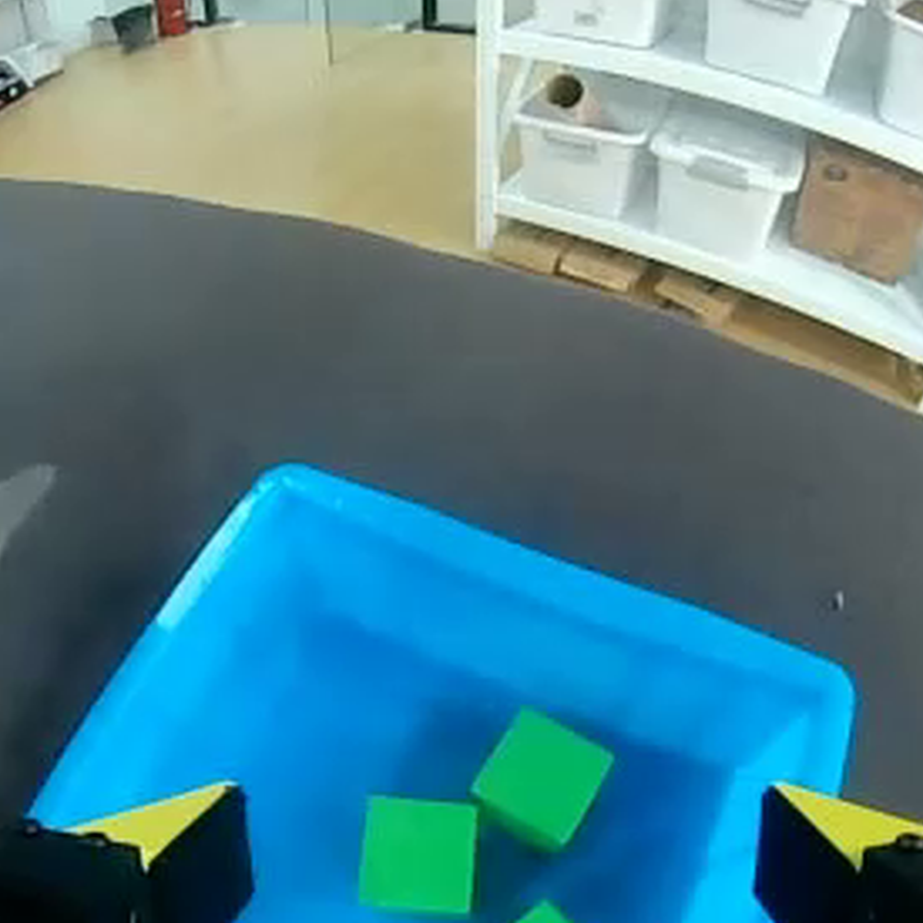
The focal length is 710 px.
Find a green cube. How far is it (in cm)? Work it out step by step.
Position in the image: (542, 780)
Endpoints: (493, 754), (586, 808)
Apparent size = sqrt((586 - 493)^2 + (808 - 754)^2) = 108 px
Real size: about 2.9 cm
Depth = focal length * real size / apparent size = 710 * 2.9 / 108 = 19.1 cm
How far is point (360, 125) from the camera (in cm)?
200.3
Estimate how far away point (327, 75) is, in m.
2.30
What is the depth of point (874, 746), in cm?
22.7
